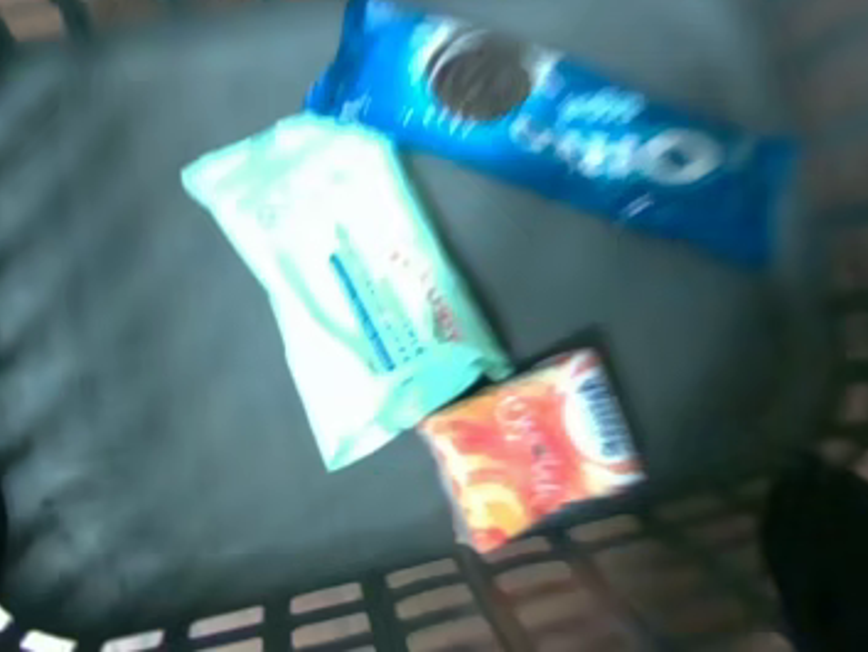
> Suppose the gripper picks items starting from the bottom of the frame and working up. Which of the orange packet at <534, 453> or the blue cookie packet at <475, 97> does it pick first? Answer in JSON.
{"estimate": "the orange packet"}
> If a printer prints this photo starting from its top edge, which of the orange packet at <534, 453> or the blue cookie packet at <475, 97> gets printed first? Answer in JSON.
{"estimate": "the blue cookie packet"}
